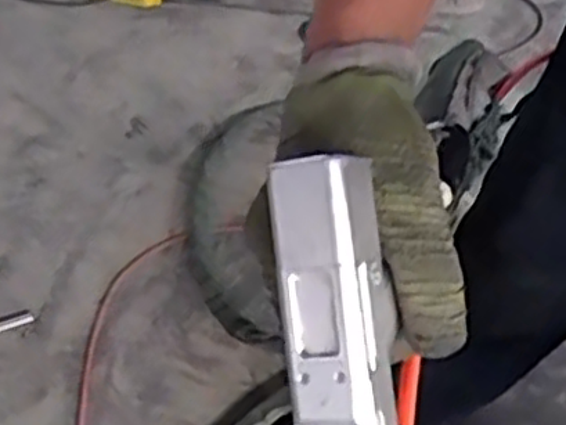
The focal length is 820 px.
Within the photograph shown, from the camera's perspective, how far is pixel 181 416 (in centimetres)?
125.9

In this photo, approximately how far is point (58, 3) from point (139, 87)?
31.2 cm

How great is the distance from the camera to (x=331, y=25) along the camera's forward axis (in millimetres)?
394

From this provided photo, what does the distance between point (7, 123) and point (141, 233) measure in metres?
0.38

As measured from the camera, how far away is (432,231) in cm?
34.6

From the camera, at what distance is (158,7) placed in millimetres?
1790

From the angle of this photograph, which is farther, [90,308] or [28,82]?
[28,82]

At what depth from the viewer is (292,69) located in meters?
1.68

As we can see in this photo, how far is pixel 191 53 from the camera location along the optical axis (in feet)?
5.64

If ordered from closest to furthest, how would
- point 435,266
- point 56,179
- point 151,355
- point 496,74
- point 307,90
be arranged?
point 435,266, point 307,90, point 496,74, point 151,355, point 56,179

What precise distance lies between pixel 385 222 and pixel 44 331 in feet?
3.52

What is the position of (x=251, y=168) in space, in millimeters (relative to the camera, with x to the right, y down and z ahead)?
(-60, -83, 1519)

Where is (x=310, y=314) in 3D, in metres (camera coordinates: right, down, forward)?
(0.011, 0.040, 0.322)

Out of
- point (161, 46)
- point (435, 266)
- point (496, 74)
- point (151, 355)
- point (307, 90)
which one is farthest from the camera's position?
point (161, 46)

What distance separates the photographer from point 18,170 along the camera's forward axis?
1.51 m

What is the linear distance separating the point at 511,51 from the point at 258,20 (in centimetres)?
56.7

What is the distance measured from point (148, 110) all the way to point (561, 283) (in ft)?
3.32

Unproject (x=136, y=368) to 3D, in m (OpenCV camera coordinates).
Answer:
(-0.236, 0.252, 1.301)

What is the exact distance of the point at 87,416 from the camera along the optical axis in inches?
48.87

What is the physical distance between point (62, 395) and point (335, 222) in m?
1.05

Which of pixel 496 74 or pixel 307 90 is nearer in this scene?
pixel 307 90

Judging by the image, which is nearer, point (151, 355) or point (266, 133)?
point (151, 355)

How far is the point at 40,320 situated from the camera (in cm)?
132.5
